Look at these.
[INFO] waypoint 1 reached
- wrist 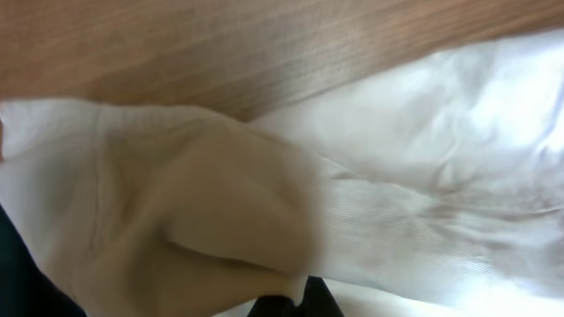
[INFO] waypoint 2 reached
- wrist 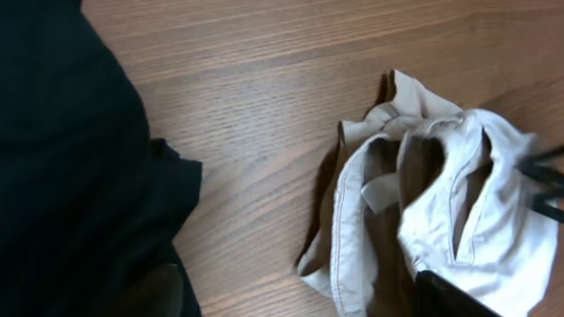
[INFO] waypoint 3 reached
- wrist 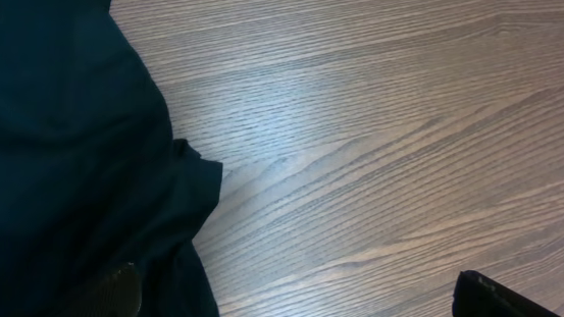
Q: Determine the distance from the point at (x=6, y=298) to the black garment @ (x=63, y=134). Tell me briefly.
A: About 13.8 centimeters, straight-line.
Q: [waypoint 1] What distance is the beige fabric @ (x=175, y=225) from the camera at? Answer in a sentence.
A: It's 16.8 centimeters away.
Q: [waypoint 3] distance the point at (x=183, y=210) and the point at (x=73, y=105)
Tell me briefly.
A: roughly 12.4 centimeters
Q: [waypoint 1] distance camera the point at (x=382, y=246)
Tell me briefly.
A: 17.7 centimeters from the camera.
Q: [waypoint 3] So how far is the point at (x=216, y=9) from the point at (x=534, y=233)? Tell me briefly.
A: Approximately 46.1 centimeters.
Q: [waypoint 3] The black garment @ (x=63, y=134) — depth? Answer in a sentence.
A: I'd say 27.9 centimeters.
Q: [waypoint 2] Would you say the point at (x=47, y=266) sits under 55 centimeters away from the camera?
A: yes
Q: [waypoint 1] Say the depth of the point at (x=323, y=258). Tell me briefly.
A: 17.7 centimeters.
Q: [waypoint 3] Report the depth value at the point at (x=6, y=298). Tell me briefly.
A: 27.1 centimeters or so.
